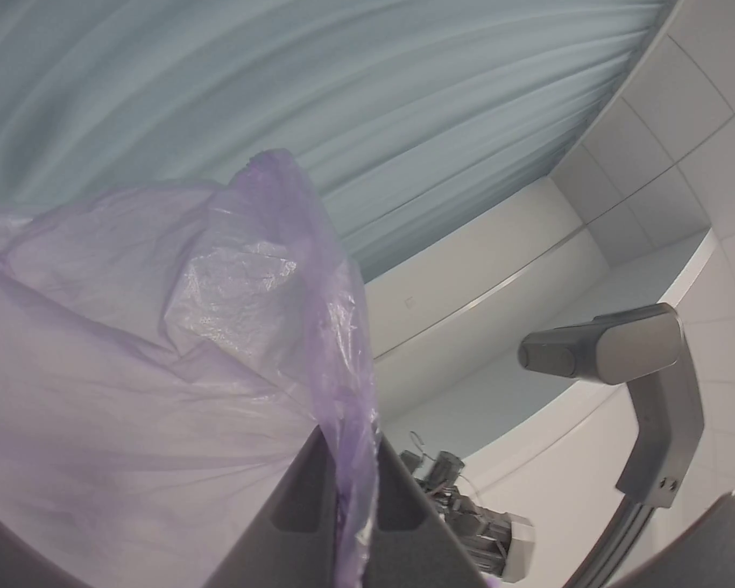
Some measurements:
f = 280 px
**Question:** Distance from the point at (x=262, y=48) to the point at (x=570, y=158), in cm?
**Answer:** 242.4

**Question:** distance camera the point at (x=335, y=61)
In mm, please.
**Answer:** 451

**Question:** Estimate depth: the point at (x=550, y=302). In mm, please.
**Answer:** 2208

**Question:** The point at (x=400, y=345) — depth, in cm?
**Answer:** 230.1

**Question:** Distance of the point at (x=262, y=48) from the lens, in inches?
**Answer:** 15.5

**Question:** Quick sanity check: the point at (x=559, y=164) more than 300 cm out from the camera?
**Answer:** no

